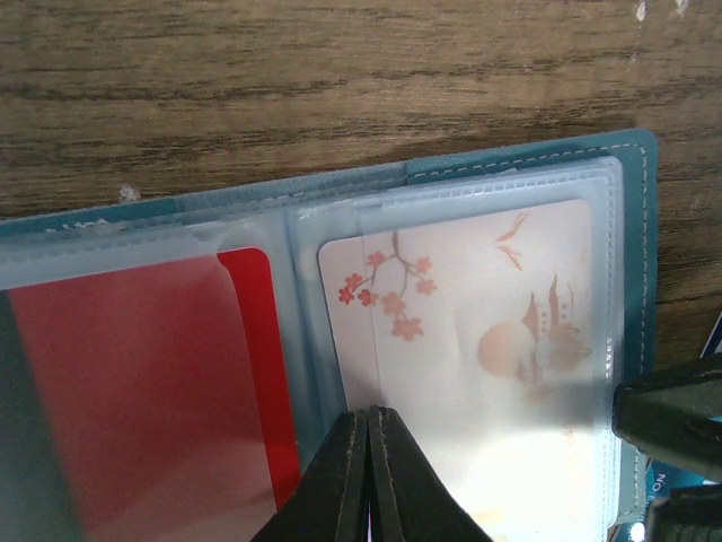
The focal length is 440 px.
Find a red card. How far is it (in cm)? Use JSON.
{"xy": [156, 360], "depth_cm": 8.7}
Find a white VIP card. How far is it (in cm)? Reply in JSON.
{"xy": [463, 321], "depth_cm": 9.3}
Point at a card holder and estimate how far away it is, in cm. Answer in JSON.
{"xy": [284, 219], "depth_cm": 8.5}
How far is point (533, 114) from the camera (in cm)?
9.5
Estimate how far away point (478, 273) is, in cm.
9.1
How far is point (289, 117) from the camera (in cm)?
8.3
